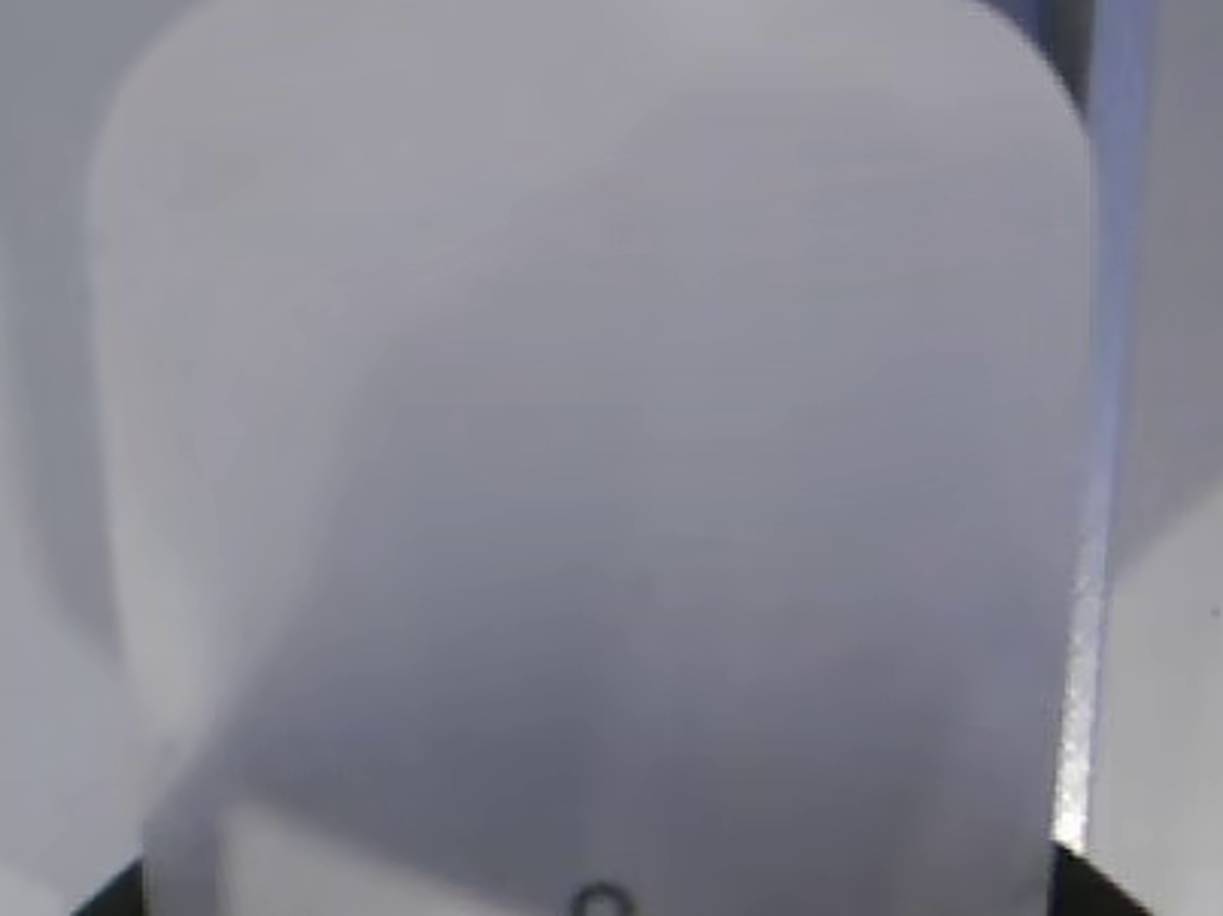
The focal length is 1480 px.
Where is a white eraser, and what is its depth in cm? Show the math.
Position in the image: (590, 644)
Edge pixels: (135, 683), (1060, 683)
Span in the image = 1060 - 135 = 925 px
Actual span: about 5.8 cm
Distance from the camera = focal length * actual span / span in the image = 1480 * 5.8 / 925 = 9.3 cm
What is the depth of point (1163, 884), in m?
0.152
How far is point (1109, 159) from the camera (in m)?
0.127
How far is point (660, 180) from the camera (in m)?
0.084
